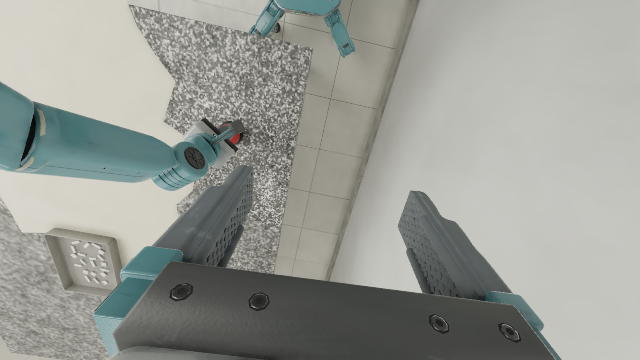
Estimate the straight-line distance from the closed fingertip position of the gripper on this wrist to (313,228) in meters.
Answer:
1.61

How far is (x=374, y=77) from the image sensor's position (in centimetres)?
128.3

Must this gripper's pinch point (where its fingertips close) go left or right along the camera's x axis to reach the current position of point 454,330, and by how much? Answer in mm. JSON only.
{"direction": "right", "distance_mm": 26}

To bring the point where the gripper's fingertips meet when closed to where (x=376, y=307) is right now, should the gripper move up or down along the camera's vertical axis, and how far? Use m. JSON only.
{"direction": "down", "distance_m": 0.020}

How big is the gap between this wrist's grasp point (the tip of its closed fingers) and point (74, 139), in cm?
28.9

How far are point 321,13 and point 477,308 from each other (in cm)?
111.1

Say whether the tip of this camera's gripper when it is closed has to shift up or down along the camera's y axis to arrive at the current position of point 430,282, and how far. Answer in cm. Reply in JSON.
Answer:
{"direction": "down", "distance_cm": 3.6}

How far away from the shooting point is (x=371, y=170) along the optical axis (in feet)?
4.18

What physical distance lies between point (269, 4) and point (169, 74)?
574 mm

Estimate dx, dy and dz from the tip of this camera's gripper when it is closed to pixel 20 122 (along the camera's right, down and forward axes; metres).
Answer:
(-0.273, -0.062, 0.064)

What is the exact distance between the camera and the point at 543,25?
404mm

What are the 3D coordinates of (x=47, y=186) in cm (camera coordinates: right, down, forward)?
(-85.6, 2.0, 76.5)

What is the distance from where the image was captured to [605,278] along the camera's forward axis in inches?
10.34

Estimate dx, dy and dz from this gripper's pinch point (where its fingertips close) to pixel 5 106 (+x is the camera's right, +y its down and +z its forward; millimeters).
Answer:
(-274, -74, 55)

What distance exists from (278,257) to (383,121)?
126.0 cm

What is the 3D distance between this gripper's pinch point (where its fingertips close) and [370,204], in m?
1.05

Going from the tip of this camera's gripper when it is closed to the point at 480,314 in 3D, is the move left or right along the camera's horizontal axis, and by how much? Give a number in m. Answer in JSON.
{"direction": "right", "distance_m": 0.035}

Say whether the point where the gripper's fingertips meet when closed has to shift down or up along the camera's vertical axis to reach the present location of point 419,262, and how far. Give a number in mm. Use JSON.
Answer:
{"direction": "down", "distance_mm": 30}

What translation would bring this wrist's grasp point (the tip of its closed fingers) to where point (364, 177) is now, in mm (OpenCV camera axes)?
(248, -26, 1239)

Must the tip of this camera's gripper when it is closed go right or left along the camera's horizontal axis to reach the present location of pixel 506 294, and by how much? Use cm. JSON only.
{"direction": "right", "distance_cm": 5.6}
